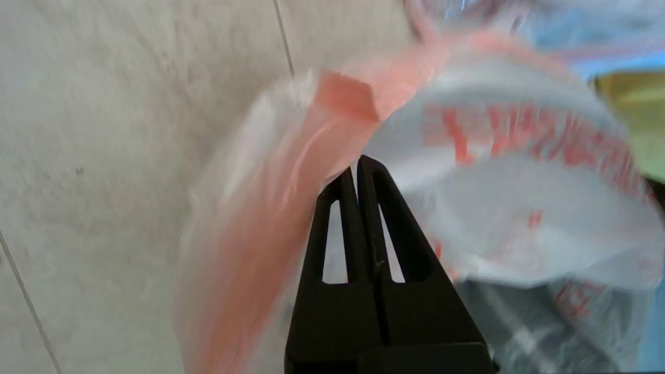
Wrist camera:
the spot at column 369, row 46 camera distance = 442 mm
the spot at column 29, row 61 camera distance = 319 mm
the spot at column 79, row 143 camera distance = 341 mm
the spot at column 99, row 37 camera distance = 337 mm
the spot at column 556, row 250 camera distance = 181 mm
